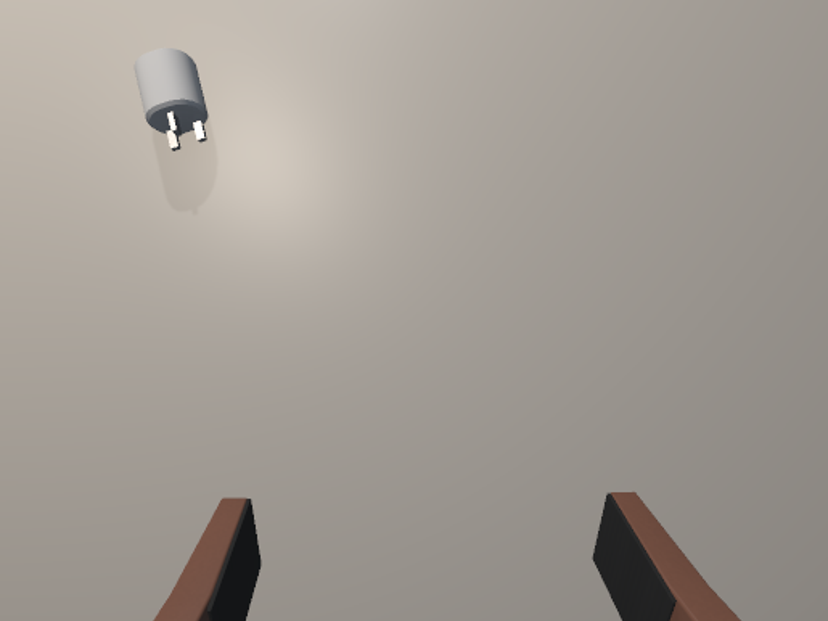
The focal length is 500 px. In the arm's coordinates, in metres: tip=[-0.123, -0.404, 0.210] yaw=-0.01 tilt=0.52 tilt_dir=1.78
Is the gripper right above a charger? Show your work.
Charger: pixel (171, 94)
Going straight down, the gripper lands at: (441, 436)
Error right in the image ≈ -0.188 m
Error up in the image ≈ 0.245 m
Image right, in the arm's axes = (cos(yaw), sin(yaw)) = (cos(-0.01), sin(-0.01)) = (1.000, -0.010)
Image up, in the arm's axes = (-sin(yaw), cos(yaw)) = (0.010, 1.000)
Move = error right × image right + error up × image up = -0.188 × (1.000, -0.010) + 0.245 × (0.010, 1.000) = (-0.186, 0.247) m
New position = tip + move = (-0.123, -0.404) + (-0.186, 0.247) = (-0.309, -0.157) m
Distance to move = √((-0.186)² + 0.247²) = 0.309 m
Lined up (within 0.02 m)? 0.309 ≥ 0.02, so no
